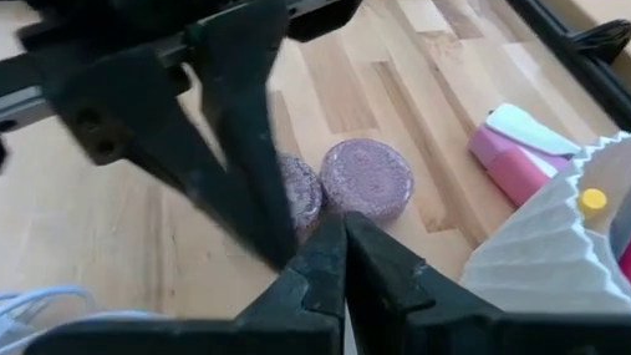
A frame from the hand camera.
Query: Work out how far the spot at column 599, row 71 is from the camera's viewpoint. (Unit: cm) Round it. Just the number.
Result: 39
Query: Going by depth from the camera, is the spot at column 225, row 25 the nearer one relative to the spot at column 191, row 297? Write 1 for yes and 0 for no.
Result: 1
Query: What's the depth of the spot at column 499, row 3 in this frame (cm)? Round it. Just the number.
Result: 47
